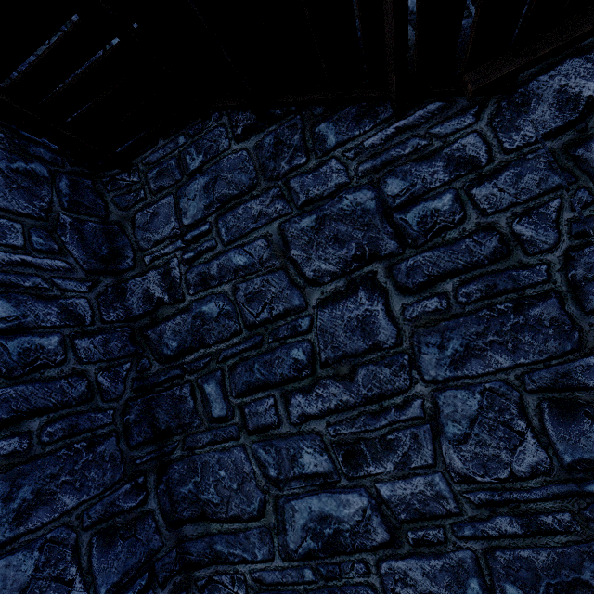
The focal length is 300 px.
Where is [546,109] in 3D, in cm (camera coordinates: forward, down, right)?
(250, -158, 210)

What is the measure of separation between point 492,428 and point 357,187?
8.19ft

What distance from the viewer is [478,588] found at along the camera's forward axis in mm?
2475

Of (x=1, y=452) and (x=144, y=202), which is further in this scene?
(x=144, y=202)

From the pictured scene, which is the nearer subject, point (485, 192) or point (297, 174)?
point (485, 192)

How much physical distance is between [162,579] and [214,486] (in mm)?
976

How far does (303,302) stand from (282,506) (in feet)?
6.98

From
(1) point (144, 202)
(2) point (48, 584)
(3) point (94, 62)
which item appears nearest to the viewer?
(2) point (48, 584)

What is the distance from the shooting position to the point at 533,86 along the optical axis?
100 inches

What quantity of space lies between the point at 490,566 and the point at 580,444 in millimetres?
1251

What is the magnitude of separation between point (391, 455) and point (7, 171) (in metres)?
4.90

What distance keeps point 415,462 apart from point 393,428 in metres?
0.34

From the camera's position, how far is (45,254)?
10.6 ft

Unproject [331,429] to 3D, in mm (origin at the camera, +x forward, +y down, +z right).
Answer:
(2953, 1315, 346)

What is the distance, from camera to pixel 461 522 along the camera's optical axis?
2.54 meters

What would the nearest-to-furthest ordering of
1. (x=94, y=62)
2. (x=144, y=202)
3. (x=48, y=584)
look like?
(x=48, y=584), (x=94, y=62), (x=144, y=202)

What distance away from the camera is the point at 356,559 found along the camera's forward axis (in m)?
2.81

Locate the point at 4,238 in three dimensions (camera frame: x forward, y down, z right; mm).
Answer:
(2930, -581, -2888)

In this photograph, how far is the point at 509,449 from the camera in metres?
2.46

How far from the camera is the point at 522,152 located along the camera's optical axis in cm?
254

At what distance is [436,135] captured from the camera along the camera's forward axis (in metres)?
2.78

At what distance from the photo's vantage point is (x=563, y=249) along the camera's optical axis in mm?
2408

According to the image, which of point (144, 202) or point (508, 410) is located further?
point (144, 202)
